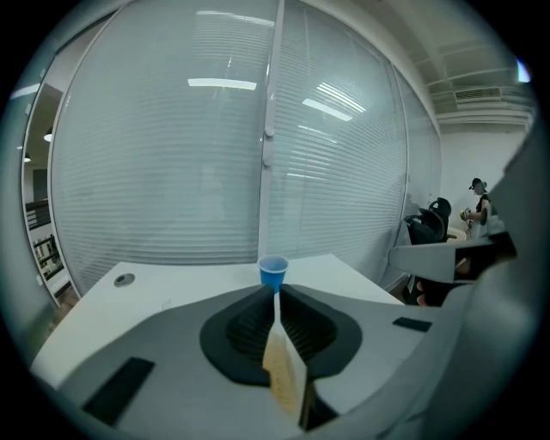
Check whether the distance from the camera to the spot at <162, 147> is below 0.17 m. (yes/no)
No.
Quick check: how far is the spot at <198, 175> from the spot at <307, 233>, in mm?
~461 mm
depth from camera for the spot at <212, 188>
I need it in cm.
Around 38.1 cm.
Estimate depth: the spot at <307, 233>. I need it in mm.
About 538 mm from the camera.
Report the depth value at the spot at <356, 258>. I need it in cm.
Around 70.0 cm.
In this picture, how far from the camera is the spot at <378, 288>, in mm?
I'd estimate 286 mm.
